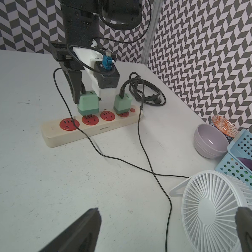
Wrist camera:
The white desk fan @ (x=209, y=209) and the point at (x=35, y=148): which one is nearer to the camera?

white desk fan @ (x=209, y=209)

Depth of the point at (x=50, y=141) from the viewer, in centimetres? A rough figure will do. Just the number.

33

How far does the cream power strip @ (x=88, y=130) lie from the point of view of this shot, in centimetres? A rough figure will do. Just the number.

37

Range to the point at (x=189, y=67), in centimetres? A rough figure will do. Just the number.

61

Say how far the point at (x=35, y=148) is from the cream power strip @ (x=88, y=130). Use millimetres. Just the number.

103

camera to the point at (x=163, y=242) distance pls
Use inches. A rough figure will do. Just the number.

9

